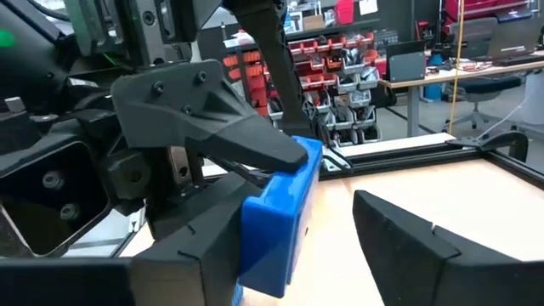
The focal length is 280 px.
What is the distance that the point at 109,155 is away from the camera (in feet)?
0.428

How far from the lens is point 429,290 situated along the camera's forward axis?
0.061 metres

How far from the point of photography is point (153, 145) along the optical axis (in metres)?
0.122

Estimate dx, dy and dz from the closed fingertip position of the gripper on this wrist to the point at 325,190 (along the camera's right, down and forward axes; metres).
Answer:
(0.095, 0.058, 0.449)

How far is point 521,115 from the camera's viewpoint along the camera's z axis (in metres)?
2.577

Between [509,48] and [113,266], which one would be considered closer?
[113,266]

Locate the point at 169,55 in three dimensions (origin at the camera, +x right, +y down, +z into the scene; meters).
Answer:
(-0.053, -0.050, 0.139)

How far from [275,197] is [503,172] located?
1.995 ft

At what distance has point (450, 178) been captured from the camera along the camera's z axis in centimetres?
52.2

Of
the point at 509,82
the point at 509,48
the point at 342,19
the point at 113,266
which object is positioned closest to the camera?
the point at 113,266

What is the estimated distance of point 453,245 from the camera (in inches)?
2.42

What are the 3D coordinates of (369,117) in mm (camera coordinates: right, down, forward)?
(755, -282, 2168)

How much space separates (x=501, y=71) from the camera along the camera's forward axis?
75.71 inches

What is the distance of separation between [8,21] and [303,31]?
7.025ft

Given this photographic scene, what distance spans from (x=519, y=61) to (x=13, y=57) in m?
2.780

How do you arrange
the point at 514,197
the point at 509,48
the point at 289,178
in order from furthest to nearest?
the point at 509,48 → the point at 514,197 → the point at 289,178

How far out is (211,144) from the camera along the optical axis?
111 millimetres

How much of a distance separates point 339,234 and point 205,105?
14.00 inches

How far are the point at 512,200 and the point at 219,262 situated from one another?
538 mm

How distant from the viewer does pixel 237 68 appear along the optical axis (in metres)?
2.552

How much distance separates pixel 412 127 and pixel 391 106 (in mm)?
1312

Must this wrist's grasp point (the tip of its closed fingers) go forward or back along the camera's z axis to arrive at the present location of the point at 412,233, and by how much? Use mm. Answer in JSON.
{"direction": "back", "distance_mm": 41}

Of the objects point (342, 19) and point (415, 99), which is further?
point (415, 99)

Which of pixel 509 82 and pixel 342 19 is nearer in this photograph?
pixel 342 19

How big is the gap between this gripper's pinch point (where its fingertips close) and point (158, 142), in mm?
67

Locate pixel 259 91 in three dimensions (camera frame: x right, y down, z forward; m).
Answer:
(-0.131, -0.570, 2.526)

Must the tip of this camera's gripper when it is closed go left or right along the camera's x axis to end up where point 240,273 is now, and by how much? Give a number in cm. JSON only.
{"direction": "left", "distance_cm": 2.2}
